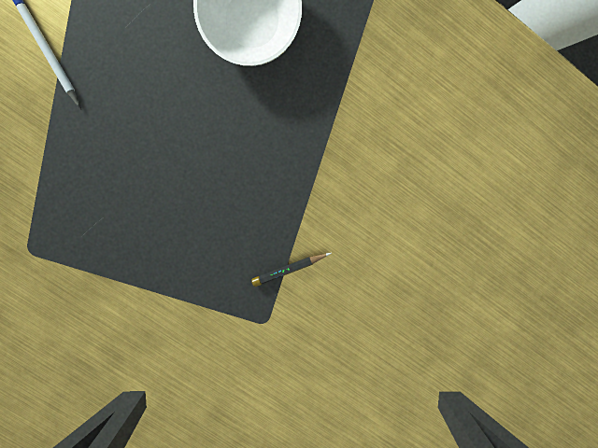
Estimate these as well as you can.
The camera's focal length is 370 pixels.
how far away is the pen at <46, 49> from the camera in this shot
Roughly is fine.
Maybe 365 mm.
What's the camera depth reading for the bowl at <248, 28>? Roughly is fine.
It's roughly 362 mm from the lens.
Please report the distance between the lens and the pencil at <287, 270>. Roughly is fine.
404 mm, roughly.
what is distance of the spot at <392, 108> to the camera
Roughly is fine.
Depth: 380 mm.
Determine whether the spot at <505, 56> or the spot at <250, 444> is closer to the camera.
Should be the spot at <505, 56>.
